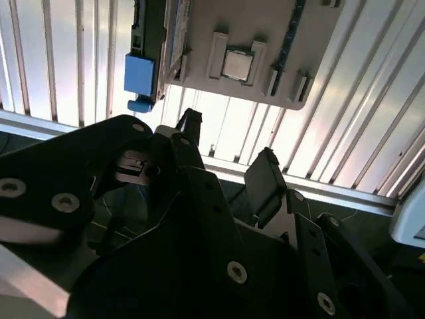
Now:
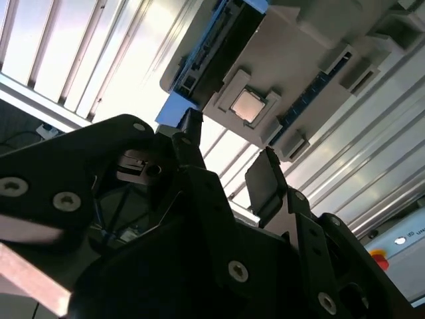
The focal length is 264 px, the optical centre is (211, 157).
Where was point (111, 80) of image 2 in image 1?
[112, 90]
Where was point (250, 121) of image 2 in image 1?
[245, 79]
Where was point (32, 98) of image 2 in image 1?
[59, 129]
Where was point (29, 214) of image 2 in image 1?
on the gripper
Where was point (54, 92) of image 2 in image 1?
[73, 119]
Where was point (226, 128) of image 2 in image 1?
[227, 96]
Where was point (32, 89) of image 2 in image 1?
[56, 122]
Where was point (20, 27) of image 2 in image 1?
[31, 74]
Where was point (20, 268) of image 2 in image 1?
on the gripper
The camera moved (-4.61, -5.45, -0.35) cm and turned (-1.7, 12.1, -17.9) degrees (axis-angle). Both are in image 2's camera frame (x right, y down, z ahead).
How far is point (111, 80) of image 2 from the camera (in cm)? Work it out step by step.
Same point in image 1: (112, 90)
Lens distortion: small
Corrected for the turn = (112, 90) rotated by (1.7, -12.1, 17.9) degrees = (72, 35)
Shift in y = 35 - 80 = -45 px
Pixels from centre = 35 - 157 = -122 px
Depth = (focal length · move down - pixels from centre · move ahead) / shift = (264 · (-5.45) - (-122) · (-0.35)) / (-45) = (-1438.8 - 42.7) / (-45) = -1481.5 / (-45) = 32.9 cm
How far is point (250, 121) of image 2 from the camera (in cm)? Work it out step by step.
Same point in image 1: (245, 79)
Lens distortion: small
Corrected for the turn = (245, 79) rotated by (1.7, -12.1, 17.9) degrees = (213, 77)
Shift in y = 77 - 121 = -44 px
Pixels from centre = 77 - 157 = -80 px
Depth = (focal length · move down - pixels from centre · move ahead) / shift = (264 · (-5.45) - (-80) · (-0.35)) / (-44) = (-1438.8 - 28) / (-44) = -1466.8 / (-44) = 33.3 cm
